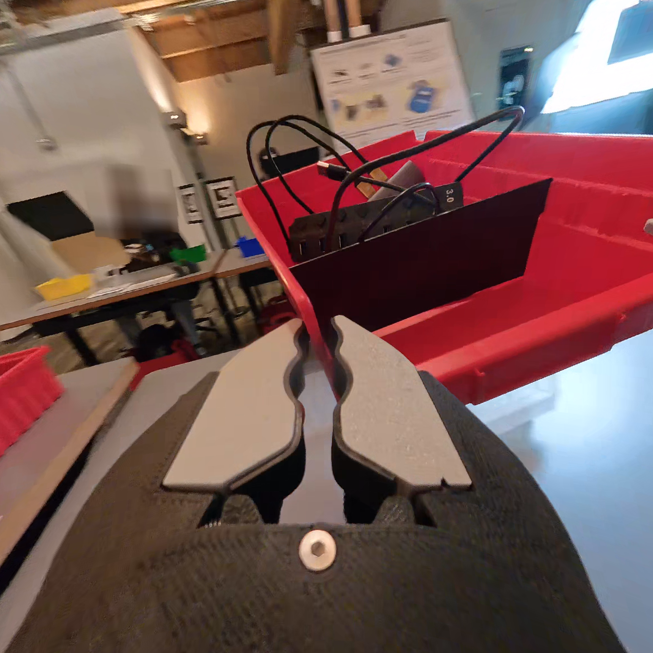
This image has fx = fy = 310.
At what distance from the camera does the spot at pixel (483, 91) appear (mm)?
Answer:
4440 mm
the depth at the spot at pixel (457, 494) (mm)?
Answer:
61 mm
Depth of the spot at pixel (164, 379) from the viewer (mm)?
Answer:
705 mm
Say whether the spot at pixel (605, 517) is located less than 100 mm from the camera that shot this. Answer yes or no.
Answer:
no
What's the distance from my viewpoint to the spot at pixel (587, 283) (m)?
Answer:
0.211 m
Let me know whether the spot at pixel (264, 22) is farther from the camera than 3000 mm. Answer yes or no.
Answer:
yes
